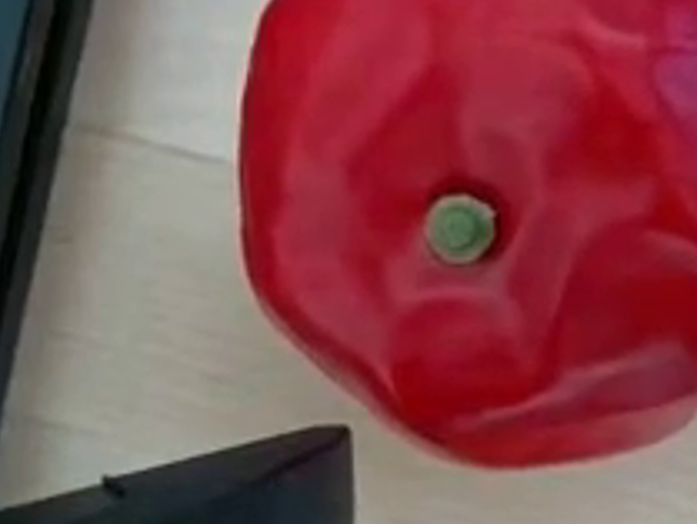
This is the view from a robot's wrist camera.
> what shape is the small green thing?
small and round, like a disc
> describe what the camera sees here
A shiny, wrinkled red object with a small round green piece on it sits on a pale wood-look surface, with dark objects at the left edge and bottom left.
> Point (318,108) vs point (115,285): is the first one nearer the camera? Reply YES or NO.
YES
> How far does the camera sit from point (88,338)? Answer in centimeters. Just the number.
17.4
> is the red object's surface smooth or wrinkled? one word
Wrinkled
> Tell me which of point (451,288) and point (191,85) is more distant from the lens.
point (191,85)
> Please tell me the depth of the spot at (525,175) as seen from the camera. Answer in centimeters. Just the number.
10.4
